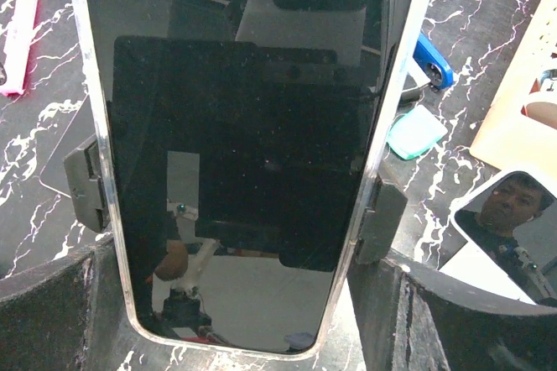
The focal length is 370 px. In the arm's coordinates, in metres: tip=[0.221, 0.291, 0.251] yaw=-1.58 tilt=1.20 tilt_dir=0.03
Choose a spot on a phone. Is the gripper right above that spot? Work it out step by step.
Phone: at (515, 218)
Going straight down, the gripper lands at: (239, 236)
Error right in the image ~ 0.199 m
Error up in the image ~ 0.039 m
Image right, in the arm's axes = (cos(yaw), sin(yaw)) = (cos(-1.58), sin(-1.58)) = (-0.009, -1.000)
Image up, in the arm's axes = (-sin(yaw), cos(yaw)) = (1.000, -0.009)
Move = error right * image right + error up * image up = 0.199 * (-0.009, -1.000) + 0.039 * (1.000, -0.009) = (0.037, -0.199) m
Target = tip + move = (0.221, 0.291) + (0.037, -0.199) = (0.258, 0.092) m
Distance to move = sqrt(0.037**2 + (-0.199)**2) = 0.202 m
Lined up (within 0.02 m)? 0.202 >= 0.02, so no
